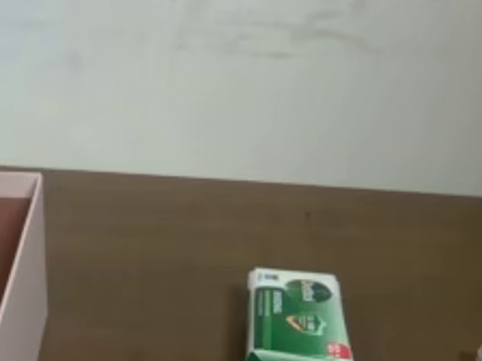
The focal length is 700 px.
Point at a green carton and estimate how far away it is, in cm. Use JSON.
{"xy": [300, 359], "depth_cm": 36.5}
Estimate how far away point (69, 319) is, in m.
0.42
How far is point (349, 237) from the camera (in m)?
0.55
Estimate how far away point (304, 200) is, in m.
0.60
